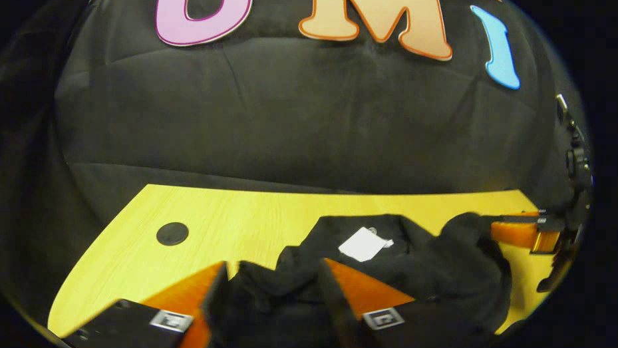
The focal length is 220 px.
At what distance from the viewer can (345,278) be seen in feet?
0.37

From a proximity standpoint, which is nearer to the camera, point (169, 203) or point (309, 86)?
point (169, 203)

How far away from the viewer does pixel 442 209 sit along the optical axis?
0.35 meters

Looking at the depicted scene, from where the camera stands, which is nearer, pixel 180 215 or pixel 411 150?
pixel 180 215

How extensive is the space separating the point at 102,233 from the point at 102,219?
45.6 centimetres

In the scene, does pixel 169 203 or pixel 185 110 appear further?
pixel 185 110

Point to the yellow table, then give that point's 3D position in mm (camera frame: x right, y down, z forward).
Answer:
(223,217), at (-117, 70, 271)

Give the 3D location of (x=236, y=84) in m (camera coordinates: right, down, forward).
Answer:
(-0.127, -0.188, 0.337)

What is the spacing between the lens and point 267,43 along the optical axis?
0.994 ft

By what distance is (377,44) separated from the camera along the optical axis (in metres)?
0.30

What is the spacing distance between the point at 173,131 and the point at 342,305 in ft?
1.47

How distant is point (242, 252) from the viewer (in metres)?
0.22

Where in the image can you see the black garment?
(422, 265)

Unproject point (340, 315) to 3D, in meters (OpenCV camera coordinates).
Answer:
(0.019, 0.079, 0.081)

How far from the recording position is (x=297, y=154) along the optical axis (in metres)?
0.41

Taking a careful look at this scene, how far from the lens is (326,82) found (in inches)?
13.53

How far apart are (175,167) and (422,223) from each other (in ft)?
1.67

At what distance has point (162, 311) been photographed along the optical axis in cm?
5.4

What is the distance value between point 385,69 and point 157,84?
45.8 centimetres
